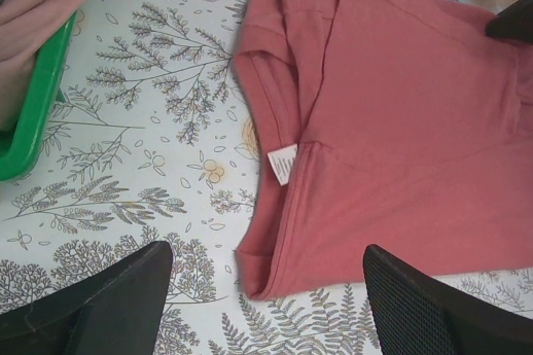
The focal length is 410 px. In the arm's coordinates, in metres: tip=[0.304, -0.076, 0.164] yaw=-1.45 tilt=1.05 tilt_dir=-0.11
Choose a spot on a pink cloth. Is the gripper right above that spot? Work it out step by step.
Pink cloth: pixel (451, 143)
Where the gripper would land: (189, 254)
Error right in the picture ≈ 0.229 m
Error up in the picture ≈ 0.100 m
Picture right, in the arm's axes = (cos(yaw), sin(yaw)) = (cos(-1.45), sin(-1.45)) = (0.121, -0.993)
Picture up, in the arm's axes = (-sin(yaw), cos(yaw)) = (0.993, 0.121)
Move = error right * picture right + error up * picture up = 0.229 * (0.121, -0.993) + 0.100 * (0.993, 0.121) = (0.127, -0.215) m
New position = tip + move = (0.304, -0.076) + (0.127, -0.215) = (0.431, -0.291) m
Distance to move = sqrt(0.127^2 + (-0.215)^2) = 0.250 m
Lined up (within 0.02 m)? 0.250 >= 0.02, so no
